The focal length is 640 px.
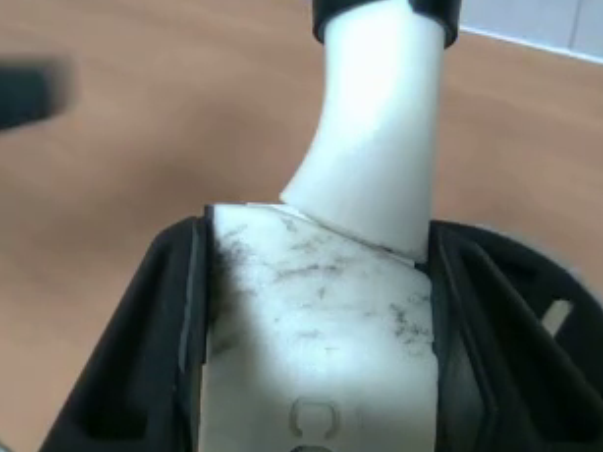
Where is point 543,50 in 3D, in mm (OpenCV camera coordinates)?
(245, -179, 678)

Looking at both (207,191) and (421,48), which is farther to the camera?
(207,191)

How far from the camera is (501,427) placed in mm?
87

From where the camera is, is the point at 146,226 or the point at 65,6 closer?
the point at 146,226

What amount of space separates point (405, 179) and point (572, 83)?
0.593 meters

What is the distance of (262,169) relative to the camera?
64.2 cm

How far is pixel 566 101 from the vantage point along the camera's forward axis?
2.079 feet

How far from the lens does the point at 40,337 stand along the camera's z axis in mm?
527

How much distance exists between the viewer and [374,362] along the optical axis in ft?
0.380

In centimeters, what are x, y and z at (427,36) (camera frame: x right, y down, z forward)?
(2.4, -3.6, 12.6)

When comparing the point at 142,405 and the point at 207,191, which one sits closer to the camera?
the point at 142,405

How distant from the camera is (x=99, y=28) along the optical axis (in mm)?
882

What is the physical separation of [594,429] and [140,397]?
0.062 metres

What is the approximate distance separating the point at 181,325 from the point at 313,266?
3.0 centimetres

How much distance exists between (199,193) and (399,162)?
0.520 meters

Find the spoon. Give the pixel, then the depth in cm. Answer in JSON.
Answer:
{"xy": [380, 126], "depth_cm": 12.2}

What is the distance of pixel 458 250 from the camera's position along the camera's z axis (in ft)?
0.391

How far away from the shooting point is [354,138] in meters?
0.123
